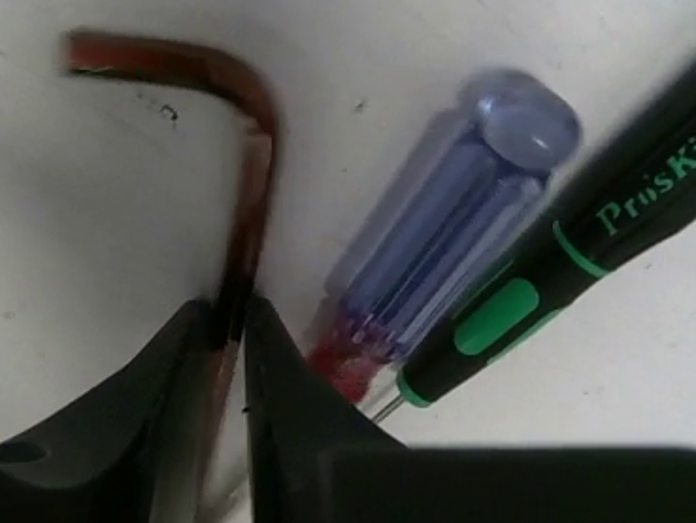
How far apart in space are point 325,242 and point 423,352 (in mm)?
36

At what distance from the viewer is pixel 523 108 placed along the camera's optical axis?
0.12 metres

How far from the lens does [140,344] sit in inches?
5.92

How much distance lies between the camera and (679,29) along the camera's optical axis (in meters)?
0.12

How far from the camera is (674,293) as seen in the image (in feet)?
0.53

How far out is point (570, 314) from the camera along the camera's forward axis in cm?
16.2

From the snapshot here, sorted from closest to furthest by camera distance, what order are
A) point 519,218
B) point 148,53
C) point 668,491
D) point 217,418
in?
point 668,491 < point 148,53 < point 519,218 < point 217,418

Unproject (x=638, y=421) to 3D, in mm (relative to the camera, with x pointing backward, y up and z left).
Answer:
(-195, -40, -72)

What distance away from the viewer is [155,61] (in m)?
0.11

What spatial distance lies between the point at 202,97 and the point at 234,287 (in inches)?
1.67

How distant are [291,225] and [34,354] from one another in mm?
62

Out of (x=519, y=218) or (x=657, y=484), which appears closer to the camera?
(x=657, y=484)

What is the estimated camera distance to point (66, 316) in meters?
0.14

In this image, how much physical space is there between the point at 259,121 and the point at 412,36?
0.03 meters

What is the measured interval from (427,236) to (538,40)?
39 mm

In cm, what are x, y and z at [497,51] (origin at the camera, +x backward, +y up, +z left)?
(-11.5, 3.2, -2.3)

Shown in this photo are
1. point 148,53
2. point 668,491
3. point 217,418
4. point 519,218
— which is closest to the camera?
point 668,491

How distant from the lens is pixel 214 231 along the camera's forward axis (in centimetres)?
13.2

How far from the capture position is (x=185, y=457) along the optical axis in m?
0.12

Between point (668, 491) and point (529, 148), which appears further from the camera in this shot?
point (529, 148)

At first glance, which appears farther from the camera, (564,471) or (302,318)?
(302,318)

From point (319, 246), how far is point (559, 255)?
43 mm

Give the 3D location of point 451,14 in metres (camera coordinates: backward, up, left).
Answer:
(-0.109, 0.036, -0.015)
